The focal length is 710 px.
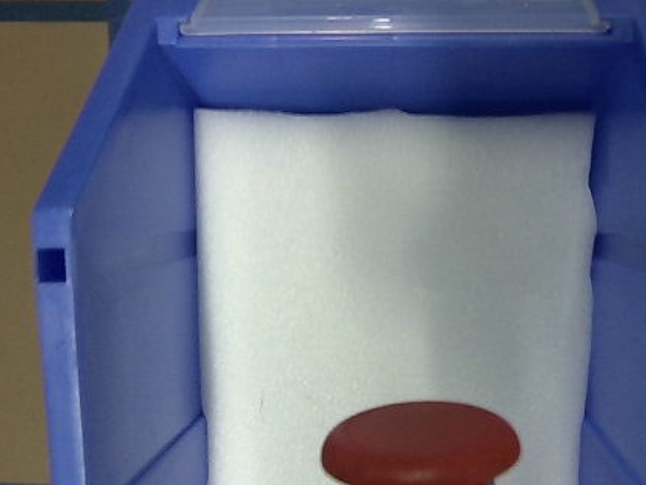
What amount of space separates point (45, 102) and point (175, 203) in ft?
0.341

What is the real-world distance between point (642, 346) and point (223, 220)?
17.7cm

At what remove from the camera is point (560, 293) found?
298mm

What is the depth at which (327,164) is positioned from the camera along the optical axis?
0.307 metres

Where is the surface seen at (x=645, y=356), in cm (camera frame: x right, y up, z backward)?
(10.9, -3.9, -23.2)

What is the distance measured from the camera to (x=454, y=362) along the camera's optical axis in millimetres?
306

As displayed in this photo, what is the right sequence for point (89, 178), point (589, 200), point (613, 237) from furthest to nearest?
point (589, 200)
point (613, 237)
point (89, 178)

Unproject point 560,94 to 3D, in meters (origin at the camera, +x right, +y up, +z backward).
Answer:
(0.096, 0.060, -0.284)

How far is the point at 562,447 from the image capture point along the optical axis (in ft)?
0.994

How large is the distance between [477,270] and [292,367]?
92 mm

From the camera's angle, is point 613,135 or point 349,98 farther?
point 349,98

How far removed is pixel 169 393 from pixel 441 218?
133mm

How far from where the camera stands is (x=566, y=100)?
288mm

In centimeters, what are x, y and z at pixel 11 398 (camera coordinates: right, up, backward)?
(-15.3, -7.7, -36.4)

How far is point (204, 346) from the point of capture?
0.319 meters

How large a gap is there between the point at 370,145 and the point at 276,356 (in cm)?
10.1

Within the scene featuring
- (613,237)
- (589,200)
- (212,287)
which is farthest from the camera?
(212,287)

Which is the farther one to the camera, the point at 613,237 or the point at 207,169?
the point at 207,169

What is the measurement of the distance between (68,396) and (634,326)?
188mm

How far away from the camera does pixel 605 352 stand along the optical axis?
0.910 feet

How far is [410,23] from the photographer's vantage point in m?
0.265

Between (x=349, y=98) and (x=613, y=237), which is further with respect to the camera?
(x=349, y=98)

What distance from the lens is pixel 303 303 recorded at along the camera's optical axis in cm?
31.3
